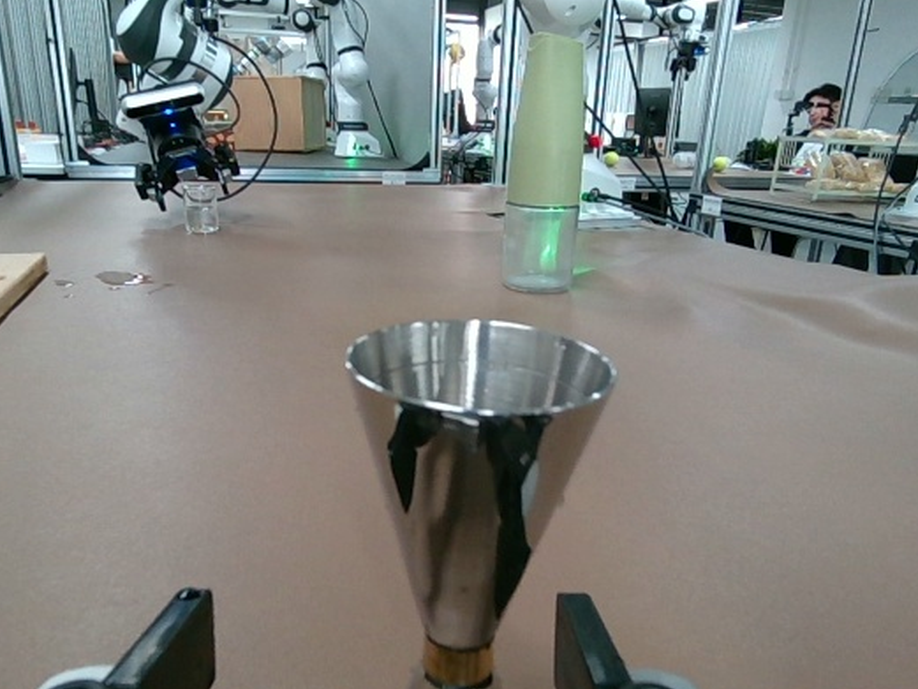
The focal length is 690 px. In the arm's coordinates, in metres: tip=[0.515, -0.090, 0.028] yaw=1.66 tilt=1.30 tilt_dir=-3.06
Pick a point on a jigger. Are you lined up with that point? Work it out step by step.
Jigger: at (474, 506)
Where the gripper would land, going straight down: (386, 612)
Gap right in the picture ≈ 0.017 m
Gap up in the picture ≈ -0.041 m (as if seen from straight overhead; perspective puts the point's pixel above the landing spot)
Picture right, in the arm's axes = (cos(yaw), sin(yaw)) = (cos(1.66), sin(1.66)) = (-0.089, 0.996)
Picture up, in the arm's axes = (-sin(yaw), cos(yaw)) = (-0.996, -0.089)
Move = gap right × picture right + gap up × picture up = 0.017 × (-0.089, 0.996) + (-0.041) × (-0.996, -0.089) = (0.039, 0.021) m
Goal = tip + move = (0.515, -0.090) + (0.039, 0.021) = (0.554, -0.069) m
Length of the move = √(0.039² + 0.021²) = 0.044 m
Lined up (within 0.02 m)? 0.044 ≥ 0.02, so no
